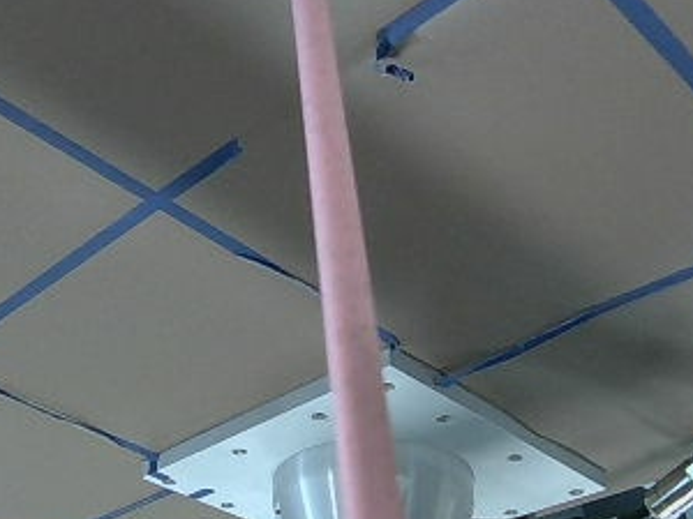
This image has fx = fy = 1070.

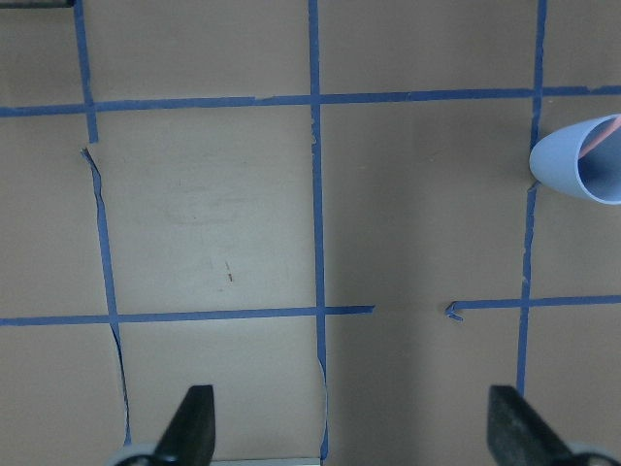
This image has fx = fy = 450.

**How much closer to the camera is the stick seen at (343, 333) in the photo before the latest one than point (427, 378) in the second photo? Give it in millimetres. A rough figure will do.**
375 millimeters.

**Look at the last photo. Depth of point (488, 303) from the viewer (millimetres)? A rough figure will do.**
524 millimeters.

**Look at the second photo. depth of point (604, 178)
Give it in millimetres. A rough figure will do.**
452 millimeters.

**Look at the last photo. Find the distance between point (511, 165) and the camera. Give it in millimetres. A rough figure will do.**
496 millimeters.

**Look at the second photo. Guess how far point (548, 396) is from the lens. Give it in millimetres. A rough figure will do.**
547 millimeters.

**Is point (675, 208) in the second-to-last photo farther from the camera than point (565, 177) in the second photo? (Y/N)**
Y.

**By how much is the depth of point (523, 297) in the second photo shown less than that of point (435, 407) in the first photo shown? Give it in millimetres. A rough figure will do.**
176 millimeters.

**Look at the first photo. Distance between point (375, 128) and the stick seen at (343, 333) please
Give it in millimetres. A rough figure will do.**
353 millimeters.

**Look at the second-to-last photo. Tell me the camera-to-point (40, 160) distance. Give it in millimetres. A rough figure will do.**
526 millimeters.

